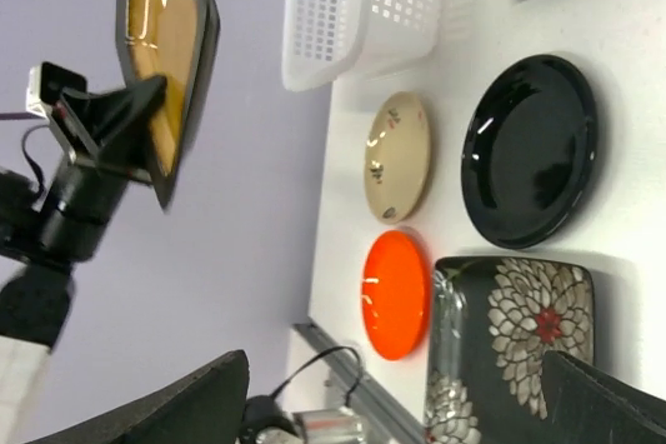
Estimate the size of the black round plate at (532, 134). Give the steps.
Physical size ≈ 14.7 cm
Opposite edges: (505, 247), (553, 57)
Size in pixels = √((553 − 505)² + (247 − 57)²) = 196 px
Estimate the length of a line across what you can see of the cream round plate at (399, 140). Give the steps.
Physical size ≈ 15.0 cm
Opposite edges: (393, 223), (401, 92)
Size in pixels = √((401 − 393)² + (223 − 92)²) = 131 px
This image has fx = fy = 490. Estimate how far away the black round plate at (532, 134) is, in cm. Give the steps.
Depth = focal length × physical size / size in pixels = 490 × 14.7 / 196 = 36.8 cm
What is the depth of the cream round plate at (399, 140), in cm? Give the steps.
Depth = focal length × physical size / size in pixels = 490 × 15.0 / 131 = 56.1 cm
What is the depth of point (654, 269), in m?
0.308
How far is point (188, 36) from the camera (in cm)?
35.9
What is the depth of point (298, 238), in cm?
87.1
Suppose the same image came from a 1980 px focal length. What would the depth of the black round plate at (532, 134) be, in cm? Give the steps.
Depth = focal length × physical size / size in pixels = 1980 × 14.7 / 196 = 148.5 cm
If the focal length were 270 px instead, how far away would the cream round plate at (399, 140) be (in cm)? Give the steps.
Depth = focal length × physical size / size in pixels = 270 × 15.0 / 131 = 30.9 cm
